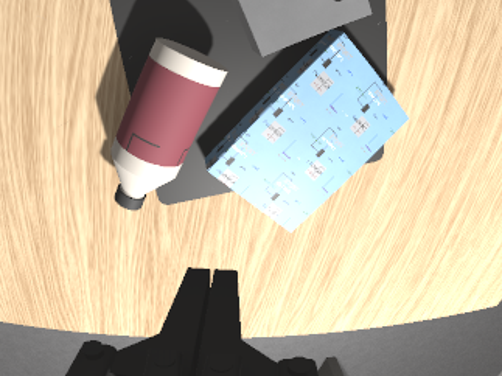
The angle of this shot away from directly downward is 33 deg.
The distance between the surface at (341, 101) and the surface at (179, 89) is 6.5 in.
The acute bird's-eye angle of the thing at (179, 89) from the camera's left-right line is 62 deg.
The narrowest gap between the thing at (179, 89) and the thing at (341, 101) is 1.1 in.
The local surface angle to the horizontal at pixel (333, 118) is 0 deg.
